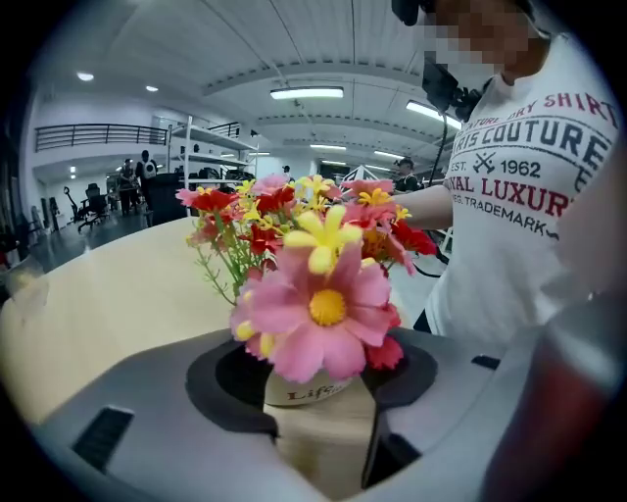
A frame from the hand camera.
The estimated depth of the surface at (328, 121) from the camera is 3.25 m.
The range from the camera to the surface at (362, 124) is 3.16 m.
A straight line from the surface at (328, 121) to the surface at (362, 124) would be 0.93 m long.
